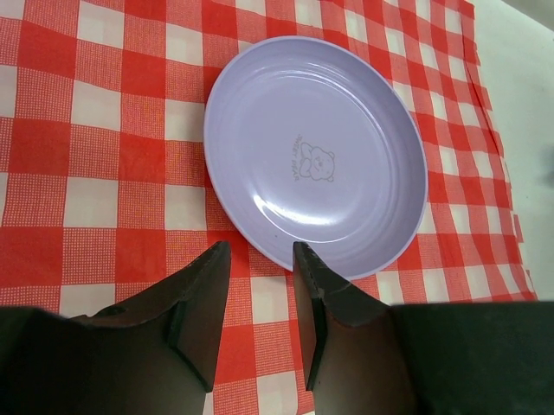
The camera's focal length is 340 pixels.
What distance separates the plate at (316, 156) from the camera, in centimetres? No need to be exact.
28 cm
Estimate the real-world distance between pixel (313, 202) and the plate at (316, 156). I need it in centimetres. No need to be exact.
4 cm
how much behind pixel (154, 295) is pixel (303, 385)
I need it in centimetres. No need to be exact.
14 cm
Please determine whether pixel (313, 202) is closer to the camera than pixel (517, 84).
Yep
